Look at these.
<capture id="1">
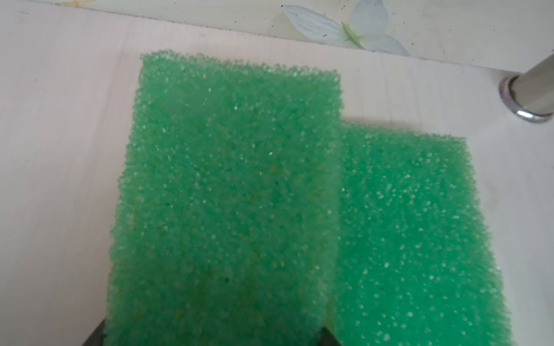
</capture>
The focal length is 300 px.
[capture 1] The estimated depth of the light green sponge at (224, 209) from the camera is 8.5cm.
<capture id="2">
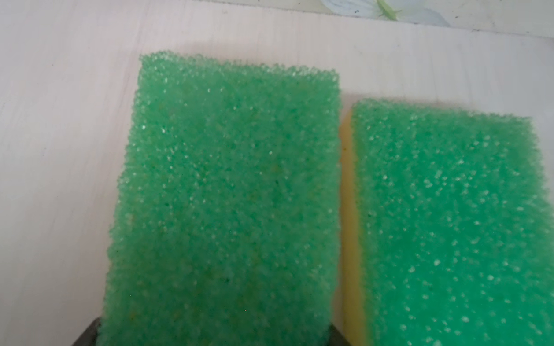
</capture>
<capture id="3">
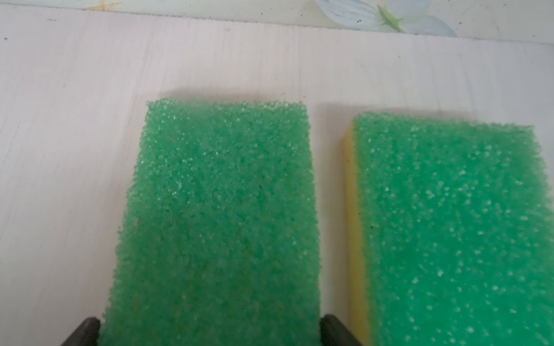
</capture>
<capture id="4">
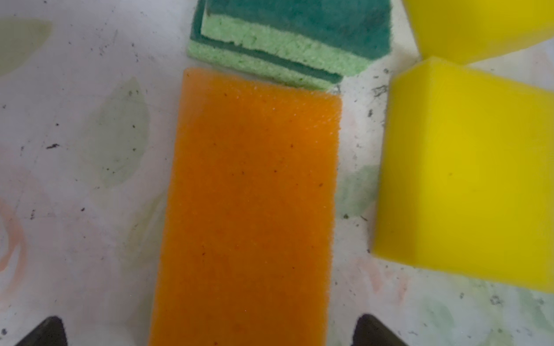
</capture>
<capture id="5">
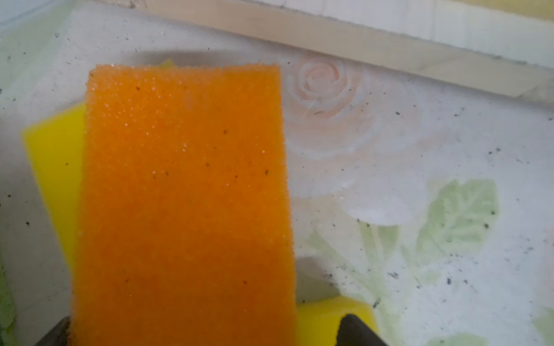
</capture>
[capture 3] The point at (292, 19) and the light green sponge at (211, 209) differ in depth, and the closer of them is the light green sponge at (211, 209).
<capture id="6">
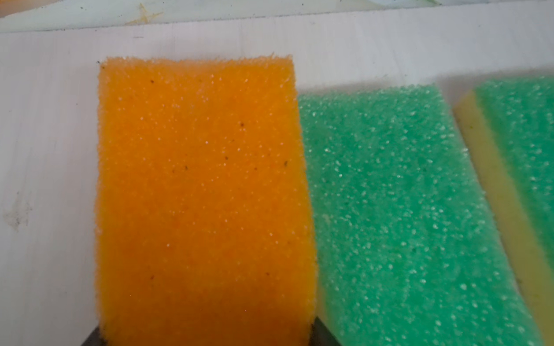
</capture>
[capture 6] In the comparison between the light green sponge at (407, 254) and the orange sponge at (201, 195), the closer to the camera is the orange sponge.
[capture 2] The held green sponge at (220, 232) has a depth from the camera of 8.6cm.
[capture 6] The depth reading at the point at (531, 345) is 11.9cm.
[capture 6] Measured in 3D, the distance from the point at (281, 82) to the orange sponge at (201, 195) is 4.7cm.
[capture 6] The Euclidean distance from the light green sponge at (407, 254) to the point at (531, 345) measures 4.3cm.
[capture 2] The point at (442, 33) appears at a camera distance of 18.2cm.
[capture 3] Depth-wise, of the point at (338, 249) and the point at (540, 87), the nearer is the point at (338, 249).
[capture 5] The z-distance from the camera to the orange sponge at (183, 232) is 8.8cm.
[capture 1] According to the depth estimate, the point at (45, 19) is 14.5cm from the camera.
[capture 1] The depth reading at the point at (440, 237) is 13.4cm.
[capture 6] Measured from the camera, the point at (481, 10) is 20.3cm away.
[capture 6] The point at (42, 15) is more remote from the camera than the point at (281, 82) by 12.8cm.
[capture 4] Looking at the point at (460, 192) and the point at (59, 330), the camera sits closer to the point at (59, 330).
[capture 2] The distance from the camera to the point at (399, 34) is 17.6cm.
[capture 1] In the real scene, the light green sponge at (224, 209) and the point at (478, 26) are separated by 36.2cm, point to point.
